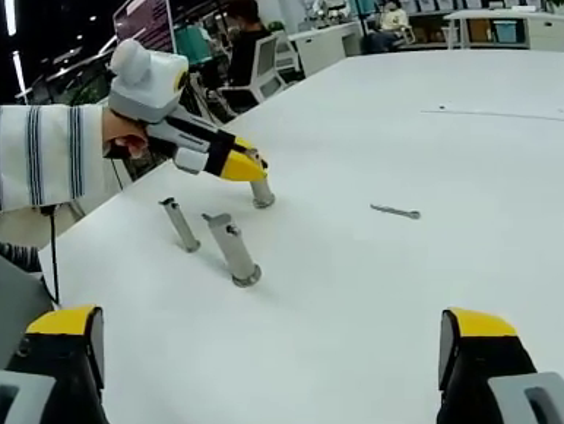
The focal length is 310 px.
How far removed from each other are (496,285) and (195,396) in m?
0.22

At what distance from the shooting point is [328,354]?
0.19m

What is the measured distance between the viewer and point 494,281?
185 mm

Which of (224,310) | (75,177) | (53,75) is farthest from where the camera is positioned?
(53,75)

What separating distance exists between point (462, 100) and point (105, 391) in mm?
632

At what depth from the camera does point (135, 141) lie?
289 mm

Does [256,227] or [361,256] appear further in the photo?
[256,227]

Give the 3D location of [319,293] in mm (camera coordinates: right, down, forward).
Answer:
(29, 63, 235)

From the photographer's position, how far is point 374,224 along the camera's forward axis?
0.924ft

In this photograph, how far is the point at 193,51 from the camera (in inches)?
65.91

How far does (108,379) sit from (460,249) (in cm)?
30.4

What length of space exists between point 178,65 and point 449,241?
0.30m

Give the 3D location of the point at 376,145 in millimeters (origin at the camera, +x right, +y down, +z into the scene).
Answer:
(132, -89, 409)

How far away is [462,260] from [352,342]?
0.350 feet

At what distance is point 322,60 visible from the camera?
3.21 meters

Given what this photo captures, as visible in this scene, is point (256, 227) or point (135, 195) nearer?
point (256, 227)

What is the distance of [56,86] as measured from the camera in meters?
3.90

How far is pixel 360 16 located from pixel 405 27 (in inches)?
30.88

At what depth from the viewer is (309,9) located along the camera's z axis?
491.5cm

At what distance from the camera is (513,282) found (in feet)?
0.58

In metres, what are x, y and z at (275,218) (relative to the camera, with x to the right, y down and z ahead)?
(-0.007, 0.007, 0.335)

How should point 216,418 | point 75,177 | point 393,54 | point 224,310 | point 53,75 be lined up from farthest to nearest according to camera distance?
point 53,75 > point 393,54 > point 75,177 > point 224,310 > point 216,418

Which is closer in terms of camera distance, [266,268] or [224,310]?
[224,310]
